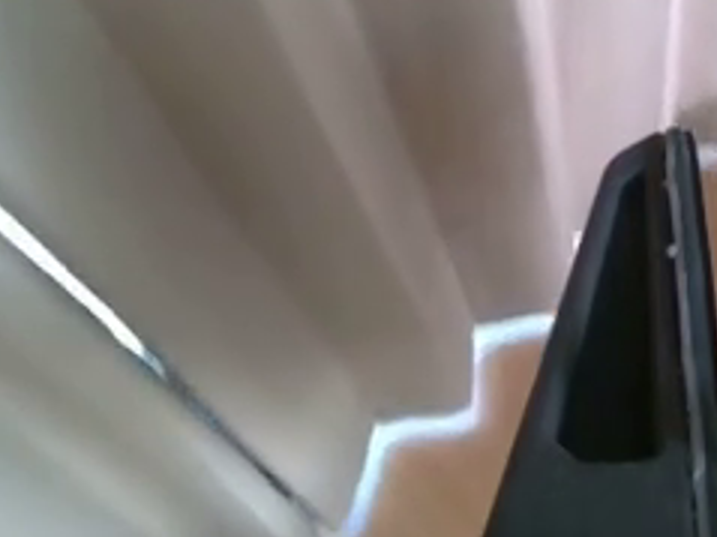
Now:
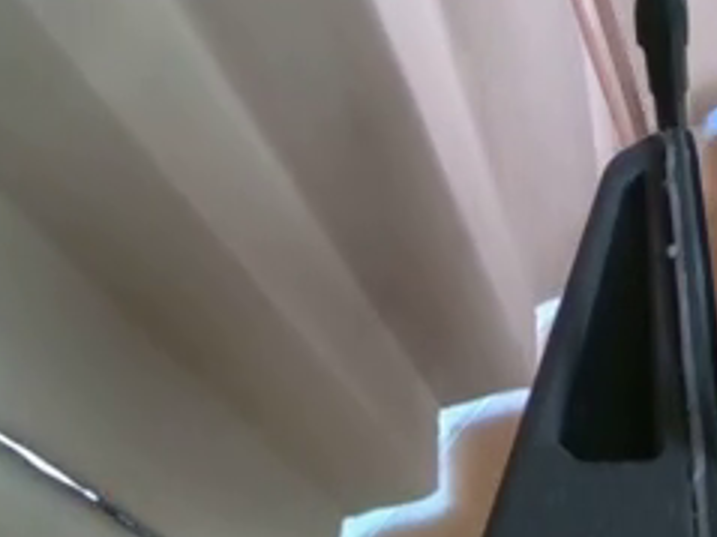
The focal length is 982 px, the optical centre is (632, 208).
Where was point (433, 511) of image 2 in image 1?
[462, 427]
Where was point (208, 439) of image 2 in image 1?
[266, 326]
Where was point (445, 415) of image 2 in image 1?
[480, 334]
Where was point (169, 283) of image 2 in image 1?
[257, 169]
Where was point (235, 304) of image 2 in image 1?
[314, 199]
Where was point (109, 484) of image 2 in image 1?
[169, 354]
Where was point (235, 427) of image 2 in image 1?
[293, 318]
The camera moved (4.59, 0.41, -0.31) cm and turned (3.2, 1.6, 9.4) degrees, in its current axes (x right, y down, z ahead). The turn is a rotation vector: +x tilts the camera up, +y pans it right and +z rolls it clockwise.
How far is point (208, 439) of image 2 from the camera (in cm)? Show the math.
In image 1: (266, 326)
Lens distortion: small
With the camera's turn undone = (266, 326) rotated by (-3.2, -1.6, -9.4) degrees = (260, 445)
Disparity in x = 260 - 208 = 52 px
Pixels from centre = 260 - 632 = -372 px
Depth = (focal length * move right - pixels from centre * move ahead) / disparity = (982 * 4.59 - (-372) * (-0.31)) / 52 = (4507.38 - 115.32) / 52 = 4392.06 / 52 = 84.5 cm
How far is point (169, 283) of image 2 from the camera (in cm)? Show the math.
In image 1: (257, 169)
Lens distortion: small
With the camera's turn undone = (257, 169) rotated by (-3.2, -1.6, -9.4) degrees = (228, 288)
Disparity in x = 228 - 169 = 59 px
Pixels from centre = 228 - 632 = -404 px
Depth = (focal length * move right - pixels from centre * move ahead) / disparity = (982 * 4.59 - (-404) * (-0.31)) / 59 = (4507.38 - 125.24) / 59 = 4382.14 / 59 = 74.3 cm
